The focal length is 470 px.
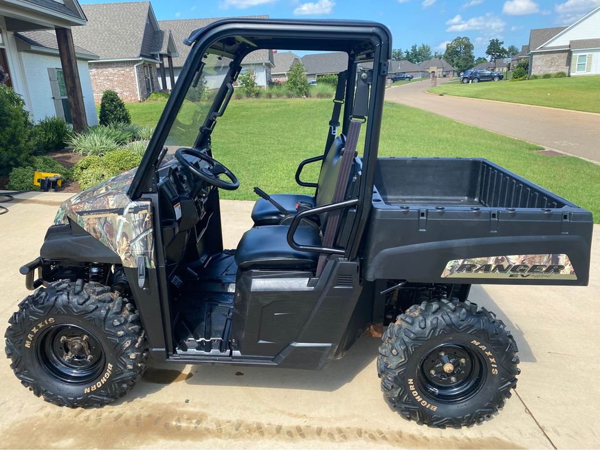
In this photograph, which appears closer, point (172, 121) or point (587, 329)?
point (172, 121)

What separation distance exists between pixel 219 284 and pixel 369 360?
110cm

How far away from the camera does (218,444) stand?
232 centimetres

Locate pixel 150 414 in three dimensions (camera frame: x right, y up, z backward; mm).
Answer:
(-806, -1023, -2516)

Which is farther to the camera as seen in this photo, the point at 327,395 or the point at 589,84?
the point at 589,84

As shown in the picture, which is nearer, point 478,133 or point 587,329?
point 587,329

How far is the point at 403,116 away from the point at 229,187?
1726cm

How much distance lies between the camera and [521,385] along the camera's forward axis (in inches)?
110

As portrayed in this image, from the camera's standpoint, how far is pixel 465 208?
2223 millimetres

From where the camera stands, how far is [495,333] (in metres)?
2.33

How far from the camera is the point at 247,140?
13172 mm

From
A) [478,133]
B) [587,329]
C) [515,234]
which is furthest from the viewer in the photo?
[478,133]

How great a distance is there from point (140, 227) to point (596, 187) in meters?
7.93

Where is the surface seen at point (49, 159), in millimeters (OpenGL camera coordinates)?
(-4318, 1128, -8055)

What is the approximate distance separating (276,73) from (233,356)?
39.1 metres

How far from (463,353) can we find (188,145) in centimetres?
198

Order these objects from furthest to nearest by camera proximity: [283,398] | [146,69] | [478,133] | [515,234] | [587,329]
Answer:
[146,69]
[478,133]
[587,329]
[283,398]
[515,234]

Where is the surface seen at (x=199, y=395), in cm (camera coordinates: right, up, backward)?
(-57, -97, -267)

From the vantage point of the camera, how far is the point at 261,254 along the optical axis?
247 cm

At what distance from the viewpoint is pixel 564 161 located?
33.1 feet

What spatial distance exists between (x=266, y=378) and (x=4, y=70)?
1073cm

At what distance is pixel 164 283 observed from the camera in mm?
2387

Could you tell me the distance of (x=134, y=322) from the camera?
2447 mm
